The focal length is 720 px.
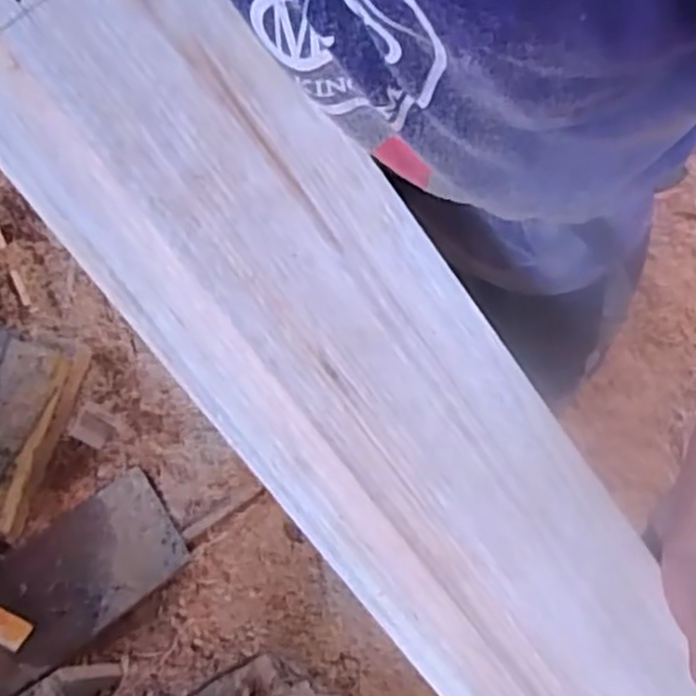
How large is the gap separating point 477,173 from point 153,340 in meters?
0.22

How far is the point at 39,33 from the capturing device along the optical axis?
0.43m

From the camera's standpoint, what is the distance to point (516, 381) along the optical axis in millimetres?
446

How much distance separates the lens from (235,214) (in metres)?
0.43

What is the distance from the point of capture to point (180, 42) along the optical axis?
17.08 inches

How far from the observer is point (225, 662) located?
111.3 cm

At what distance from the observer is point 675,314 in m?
1.25

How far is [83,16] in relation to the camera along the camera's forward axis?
430mm

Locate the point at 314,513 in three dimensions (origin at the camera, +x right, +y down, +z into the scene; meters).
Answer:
(-0.019, 0.110, 0.457)

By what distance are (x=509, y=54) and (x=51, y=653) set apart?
1170 millimetres

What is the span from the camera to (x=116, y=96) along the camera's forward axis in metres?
0.43

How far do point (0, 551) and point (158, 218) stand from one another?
104.5cm

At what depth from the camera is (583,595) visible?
1.479ft

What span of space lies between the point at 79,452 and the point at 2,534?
0.18m

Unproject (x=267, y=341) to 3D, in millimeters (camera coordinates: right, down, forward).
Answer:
(-45, 0, 436)

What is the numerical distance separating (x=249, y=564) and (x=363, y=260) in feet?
2.91

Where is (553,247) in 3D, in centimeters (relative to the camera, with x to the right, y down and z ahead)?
(15.5, -7.0, 53.1)

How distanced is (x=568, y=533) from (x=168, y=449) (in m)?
0.96
